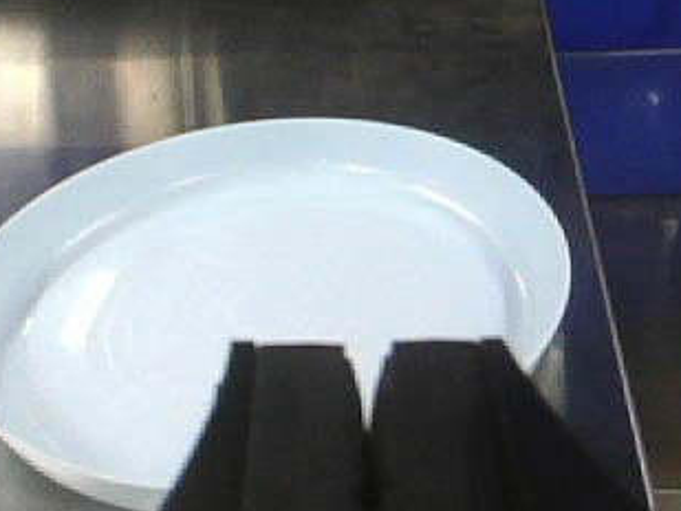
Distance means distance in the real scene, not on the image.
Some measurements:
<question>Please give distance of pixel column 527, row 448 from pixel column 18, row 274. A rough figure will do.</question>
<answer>Roughly 11 inches</answer>
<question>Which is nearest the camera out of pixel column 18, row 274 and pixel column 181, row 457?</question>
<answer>Pixel column 181, row 457</answer>
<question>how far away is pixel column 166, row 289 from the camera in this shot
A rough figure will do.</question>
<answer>Roughly 14 inches</answer>
